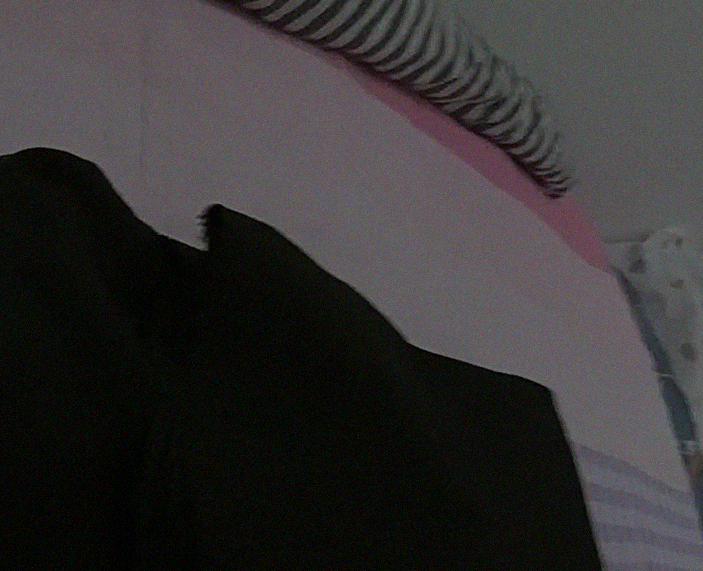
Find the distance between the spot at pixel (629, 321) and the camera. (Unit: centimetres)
71.1 cm.

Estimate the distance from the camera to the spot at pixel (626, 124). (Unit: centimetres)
81.0 cm.

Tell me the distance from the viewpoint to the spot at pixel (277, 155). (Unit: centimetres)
31.4 cm.

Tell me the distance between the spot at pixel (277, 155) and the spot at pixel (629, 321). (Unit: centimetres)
54.7 cm.

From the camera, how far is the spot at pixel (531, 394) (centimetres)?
32.9 cm.

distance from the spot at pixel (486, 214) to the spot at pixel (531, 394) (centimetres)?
20.2 cm.

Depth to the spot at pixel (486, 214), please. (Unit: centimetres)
49.6 cm.

